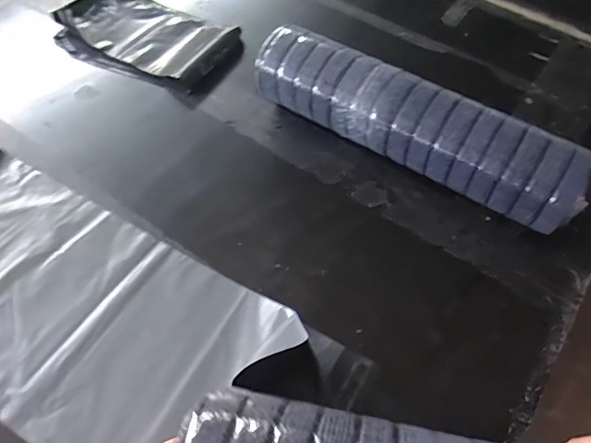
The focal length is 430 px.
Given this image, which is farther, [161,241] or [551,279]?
[161,241]

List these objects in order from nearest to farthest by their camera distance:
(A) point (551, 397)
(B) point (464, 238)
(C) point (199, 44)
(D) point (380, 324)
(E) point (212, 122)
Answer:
(D) point (380, 324), (B) point (464, 238), (E) point (212, 122), (C) point (199, 44), (A) point (551, 397)

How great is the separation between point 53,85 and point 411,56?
2.281 feet

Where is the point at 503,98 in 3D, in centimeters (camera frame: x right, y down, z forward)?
(41.8, -24.8, 81.9)

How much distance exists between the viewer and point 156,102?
80.8cm

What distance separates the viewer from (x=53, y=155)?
75.6cm

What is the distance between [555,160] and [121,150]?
65.7 centimetres

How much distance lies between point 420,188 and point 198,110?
41.5 centimetres

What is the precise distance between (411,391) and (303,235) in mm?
255

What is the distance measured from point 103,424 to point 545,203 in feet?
1.938

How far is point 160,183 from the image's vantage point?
2.303ft

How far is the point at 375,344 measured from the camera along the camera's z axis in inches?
21.20

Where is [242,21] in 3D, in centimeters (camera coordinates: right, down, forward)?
(-12.6, -49.5, 109.5)

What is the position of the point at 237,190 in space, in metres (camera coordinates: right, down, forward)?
(-0.086, -0.048, 0.681)

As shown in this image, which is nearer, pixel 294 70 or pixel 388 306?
pixel 388 306

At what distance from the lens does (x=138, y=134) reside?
77.0cm

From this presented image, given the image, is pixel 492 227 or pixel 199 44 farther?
pixel 199 44

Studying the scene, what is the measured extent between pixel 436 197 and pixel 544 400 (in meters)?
0.956

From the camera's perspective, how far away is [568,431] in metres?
1.193

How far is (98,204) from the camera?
68.8cm

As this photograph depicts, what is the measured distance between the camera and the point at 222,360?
542 mm

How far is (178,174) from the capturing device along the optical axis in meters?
0.710

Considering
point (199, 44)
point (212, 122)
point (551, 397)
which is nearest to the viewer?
point (212, 122)
